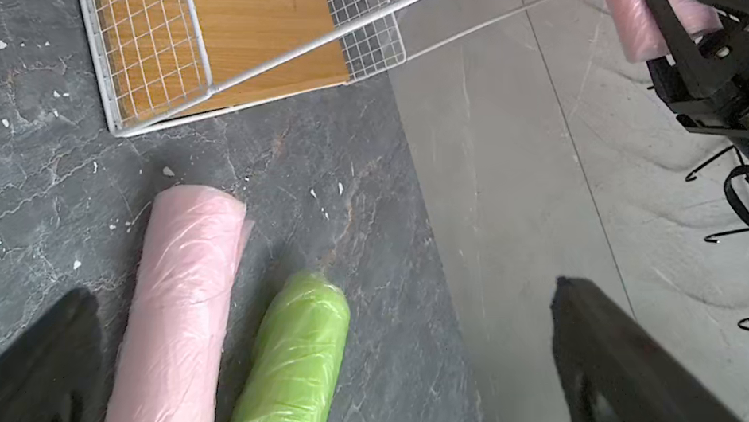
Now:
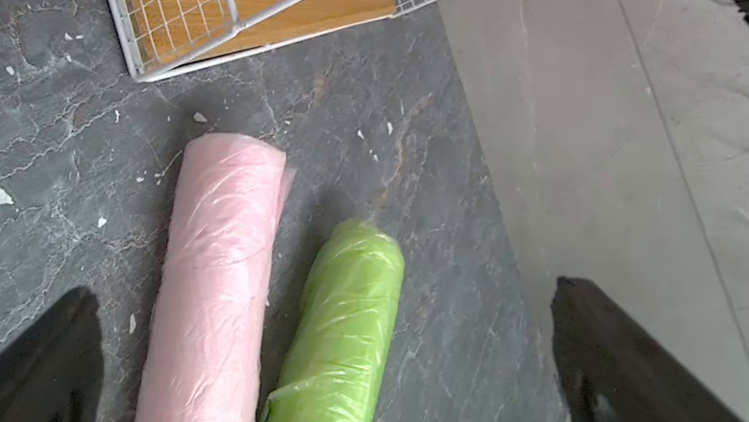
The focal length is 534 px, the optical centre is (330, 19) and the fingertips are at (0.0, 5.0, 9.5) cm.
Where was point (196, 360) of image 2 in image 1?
[160, 391]
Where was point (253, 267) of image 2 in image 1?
[213, 307]
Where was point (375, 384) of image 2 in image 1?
out of view
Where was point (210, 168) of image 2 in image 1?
[178, 216]
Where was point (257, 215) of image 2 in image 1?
[219, 260]
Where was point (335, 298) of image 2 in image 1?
[285, 344]
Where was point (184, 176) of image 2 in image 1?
[153, 224]
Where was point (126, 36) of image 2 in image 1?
[107, 94]
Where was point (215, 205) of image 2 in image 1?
[182, 249]
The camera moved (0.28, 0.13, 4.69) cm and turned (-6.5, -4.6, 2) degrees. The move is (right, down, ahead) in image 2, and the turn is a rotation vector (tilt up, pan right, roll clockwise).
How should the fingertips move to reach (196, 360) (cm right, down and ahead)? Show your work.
Same point in image 1: (160, 391)
Lens distortion: small
Corrected for the turn = (160, 391) rotated by (6.5, 4.6, -2) degrees = (227, 305)
Disparity in y = 305 - 360 = -55 px
Pixels from centre = 305 - 19 = 286 px
Depth = (focal length * move down - pixels from centre * move ahead) / disparity = (534 * 0.13 - 286 * 4.69) / (-55) = (69.42 - 1341.34) / (-55) = -1271.92 / (-55) = 23.1 cm
Right of the camera: about -5.8 cm
Down from the camera: about 13.8 cm
Offset = (right, down, depth) - fingertips = (-5.8, 13.8, 23.1) - (0.0, 5.0, 9.5) = (-5.8, 8.8, 13.6) cm
Is that point where the fingertips would close? no
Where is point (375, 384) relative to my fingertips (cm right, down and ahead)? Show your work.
Same point in image 1: out of view, so can't triangulate
Depth: about 28.9 cm
Right of the camera: about 2.4 cm
Down from the camera: about 18.5 cm
Offset = (right, down, depth) - fingertips = (2.4, 18.5, 28.9) - (0.0, 5.0, 9.5) = (2.4, 13.5, 19.4) cm
Is that point where the fingertips would close? no
